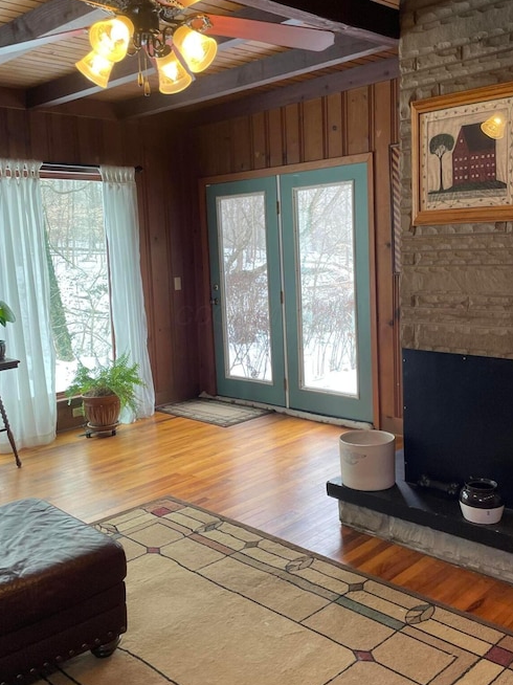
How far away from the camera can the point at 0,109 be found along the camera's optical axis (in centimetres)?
494

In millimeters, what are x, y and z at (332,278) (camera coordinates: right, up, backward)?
(592, 505, -5275)

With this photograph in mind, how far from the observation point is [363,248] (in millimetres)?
5005

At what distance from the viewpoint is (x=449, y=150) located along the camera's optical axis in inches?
120

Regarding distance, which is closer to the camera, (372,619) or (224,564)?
(372,619)

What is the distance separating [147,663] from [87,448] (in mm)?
2805

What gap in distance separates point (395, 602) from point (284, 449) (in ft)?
6.92

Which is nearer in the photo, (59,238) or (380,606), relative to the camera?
(380,606)

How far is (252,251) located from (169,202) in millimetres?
981

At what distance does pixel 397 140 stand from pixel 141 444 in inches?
113

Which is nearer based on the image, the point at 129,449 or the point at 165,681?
the point at 165,681

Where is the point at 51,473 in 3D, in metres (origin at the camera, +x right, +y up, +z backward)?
(-1.36, -0.87, -4.51)

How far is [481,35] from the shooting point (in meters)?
2.91

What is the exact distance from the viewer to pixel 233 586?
293cm

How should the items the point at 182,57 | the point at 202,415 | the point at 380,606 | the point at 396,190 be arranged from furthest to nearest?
1. the point at 202,415
2. the point at 396,190
3. the point at 380,606
4. the point at 182,57

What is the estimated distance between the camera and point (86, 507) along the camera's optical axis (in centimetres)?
387

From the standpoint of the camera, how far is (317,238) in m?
5.30

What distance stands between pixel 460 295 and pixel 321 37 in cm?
131

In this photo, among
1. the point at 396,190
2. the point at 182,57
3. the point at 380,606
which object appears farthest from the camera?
the point at 396,190

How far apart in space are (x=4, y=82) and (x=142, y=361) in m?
2.45

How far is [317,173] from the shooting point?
520 cm

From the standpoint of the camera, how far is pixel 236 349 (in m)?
6.16

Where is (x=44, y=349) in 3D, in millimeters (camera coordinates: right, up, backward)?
(-1646, -51, -5216)
